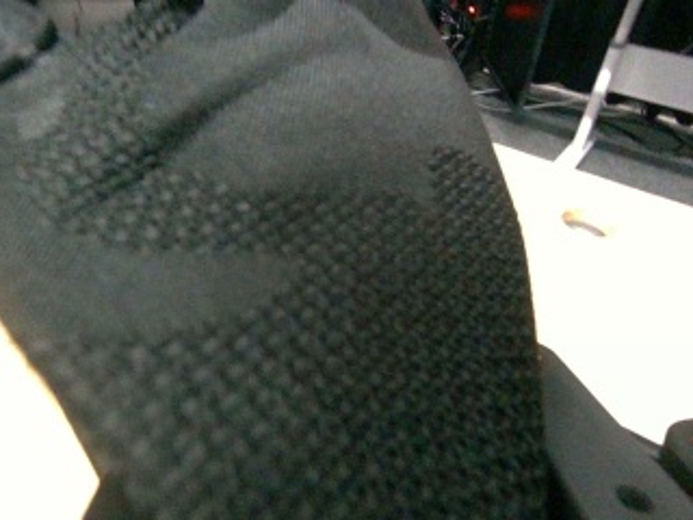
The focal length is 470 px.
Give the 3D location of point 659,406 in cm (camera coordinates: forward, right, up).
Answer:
(30.2, 20.4, -9.5)

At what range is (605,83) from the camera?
4.896 feet

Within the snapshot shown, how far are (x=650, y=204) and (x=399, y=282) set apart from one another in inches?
19.91

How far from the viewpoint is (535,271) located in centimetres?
39.1

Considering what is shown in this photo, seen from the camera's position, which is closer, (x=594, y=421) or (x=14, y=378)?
(x=594, y=421)

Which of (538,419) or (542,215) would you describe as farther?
(542,215)

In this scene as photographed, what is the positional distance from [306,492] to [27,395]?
0.33 metres

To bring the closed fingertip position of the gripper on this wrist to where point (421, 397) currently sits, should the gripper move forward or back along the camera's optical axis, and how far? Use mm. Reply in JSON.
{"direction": "back", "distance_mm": 56}

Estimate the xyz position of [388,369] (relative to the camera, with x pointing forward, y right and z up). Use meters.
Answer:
(0.056, 0.005, -0.013)

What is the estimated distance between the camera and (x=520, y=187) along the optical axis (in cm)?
48.2

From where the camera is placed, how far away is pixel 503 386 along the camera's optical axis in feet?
0.20

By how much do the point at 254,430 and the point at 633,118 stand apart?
7.252ft

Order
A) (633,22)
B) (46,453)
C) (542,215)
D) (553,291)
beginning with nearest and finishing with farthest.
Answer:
1. (46,453)
2. (553,291)
3. (542,215)
4. (633,22)

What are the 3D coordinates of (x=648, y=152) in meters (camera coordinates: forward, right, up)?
(1.721, 1.121, 0.397)

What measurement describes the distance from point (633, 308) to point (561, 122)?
174.9 cm

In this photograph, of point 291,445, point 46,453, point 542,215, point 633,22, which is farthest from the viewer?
point 633,22

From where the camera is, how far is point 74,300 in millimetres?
51

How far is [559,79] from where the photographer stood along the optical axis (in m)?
1.99

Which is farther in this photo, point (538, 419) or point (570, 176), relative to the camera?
point (570, 176)

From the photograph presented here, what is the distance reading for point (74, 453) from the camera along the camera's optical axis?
0.27 meters

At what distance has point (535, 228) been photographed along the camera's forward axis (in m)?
0.43

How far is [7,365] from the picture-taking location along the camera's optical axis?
318mm

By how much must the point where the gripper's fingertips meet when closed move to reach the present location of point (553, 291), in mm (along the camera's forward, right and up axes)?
(263, 156, -17)

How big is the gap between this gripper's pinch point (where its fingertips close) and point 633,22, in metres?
1.66

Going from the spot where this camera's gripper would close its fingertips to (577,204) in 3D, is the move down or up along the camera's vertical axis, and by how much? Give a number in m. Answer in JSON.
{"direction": "up", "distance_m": 0.063}

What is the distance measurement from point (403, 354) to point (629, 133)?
212.4cm
